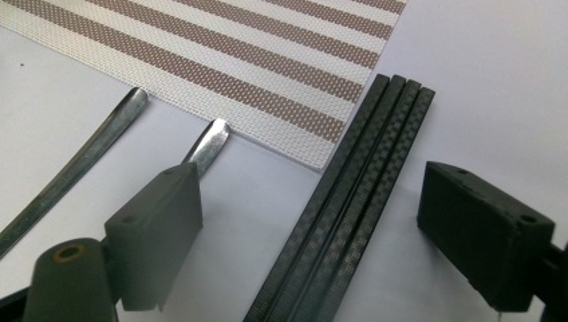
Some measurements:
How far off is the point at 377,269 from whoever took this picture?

9 cm

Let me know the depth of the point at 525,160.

11 cm

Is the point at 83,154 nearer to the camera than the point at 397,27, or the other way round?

The point at 83,154

